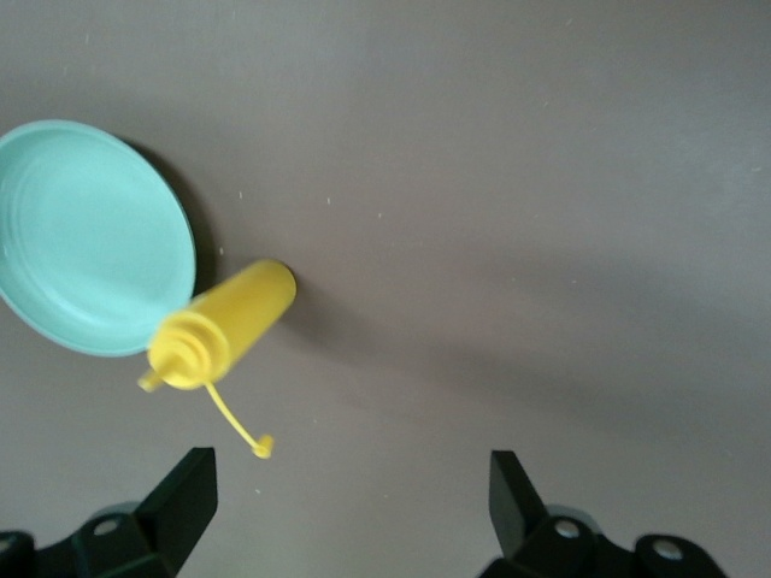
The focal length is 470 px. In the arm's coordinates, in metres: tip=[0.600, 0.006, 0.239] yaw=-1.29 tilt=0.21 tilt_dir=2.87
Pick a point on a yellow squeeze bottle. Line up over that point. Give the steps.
Yellow squeeze bottle: at (201, 340)
Spot straight below the gripper: (404, 279)
Gap right in the picture ≈ -0.104 m
Gap up in the picture ≈ 0.003 m
Picture right, in the arm's axes = (cos(yaw), sin(yaw)) = (cos(-1.29), sin(-1.29)) = (0.277, -0.961)
Picture up, in the arm's axes = (-sin(yaw), cos(yaw)) = (0.961, 0.277)
Move = gap right × picture right + gap up × picture up = -0.104 × (0.277, -0.961) + 0.003 × (0.961, 0.277) = (-0.026, 0.101) m
Target = tip + move = (0.600, 0.006) + (-0.026, 0.101) = (0.574, 0.107) m
Distance to move = √((-0.026)² + 0.101²) = 0.104 m
Lined up to begin with (within 0.02 m)? 0.104 ≥ 0.02, so no
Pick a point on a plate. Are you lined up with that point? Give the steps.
Plate: at (98, 249)
Spot straight below the gripper: (404, 279)
Gap right in the picture ≈ -0.272 m
Gap up in the picture ≈ 0.022 m
Picture right, in the arm's axes = (cos(yaw), sin(yaw)) = (cos(-1.29), sin(-1.29)) = (0.277, -0.961)
Picture up, in the arm's axes = (-sin(yaw), cos(yaw)) = (0.961, 0.277)
Move = gap right × picture right + gap up × picture up = -0.272 × (0.277, -0.961) + 0.022 × (0.961, 0.277) = (-0.054, 0.267) m
Target = tip + move = (0.600, 0.006) + (-0.054, 0.267) = (0.546, 0.273) m
Distance to move = √((-0.054)² + 0.267²) = 0.272 m
Lined up (within 0.02 m)? 0.272 ≥ 0.02, so no
